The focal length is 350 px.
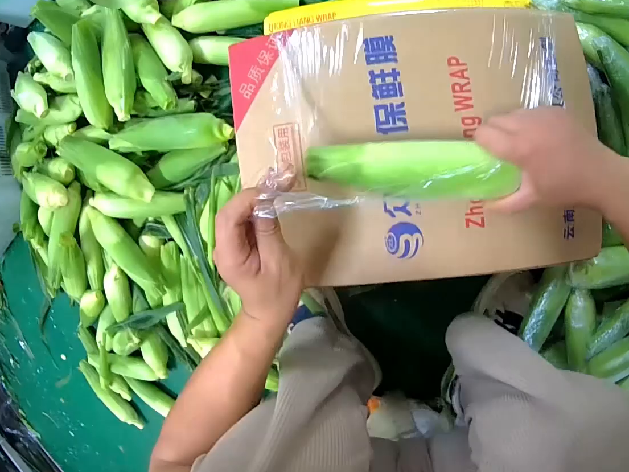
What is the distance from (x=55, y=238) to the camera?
570mm

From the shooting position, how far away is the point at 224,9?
0.478 metres

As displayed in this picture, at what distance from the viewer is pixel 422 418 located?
53.4cm

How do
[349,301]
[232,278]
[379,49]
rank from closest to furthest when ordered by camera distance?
[232,278] → [379,49] → [349,301]

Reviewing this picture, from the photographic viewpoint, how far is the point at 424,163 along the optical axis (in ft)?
0.945

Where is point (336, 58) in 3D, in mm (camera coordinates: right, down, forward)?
(23, -192, 344)

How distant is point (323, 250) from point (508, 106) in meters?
0.265

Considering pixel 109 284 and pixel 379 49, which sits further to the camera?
pixel 109 284

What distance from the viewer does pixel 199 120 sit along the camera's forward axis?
514 millimetres

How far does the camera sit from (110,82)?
470 millimetres

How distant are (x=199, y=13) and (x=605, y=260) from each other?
727mm

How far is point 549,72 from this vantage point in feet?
0.963

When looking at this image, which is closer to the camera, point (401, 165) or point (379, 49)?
point (401, 165)

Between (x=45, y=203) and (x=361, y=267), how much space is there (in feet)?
1.883

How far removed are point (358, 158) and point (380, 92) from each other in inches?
3.77

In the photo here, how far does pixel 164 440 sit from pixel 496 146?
0.435 m

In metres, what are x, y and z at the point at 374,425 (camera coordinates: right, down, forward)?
(0.102, 0.331, 0.541)

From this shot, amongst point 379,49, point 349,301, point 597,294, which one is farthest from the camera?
point 349,301

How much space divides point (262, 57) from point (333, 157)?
6.28 inches

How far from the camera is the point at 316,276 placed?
0.403m

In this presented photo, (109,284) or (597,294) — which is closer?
(597,294)

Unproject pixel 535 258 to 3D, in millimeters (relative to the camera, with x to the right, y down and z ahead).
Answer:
(250, 28, 341)

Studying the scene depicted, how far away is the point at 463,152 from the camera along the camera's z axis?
285 mm
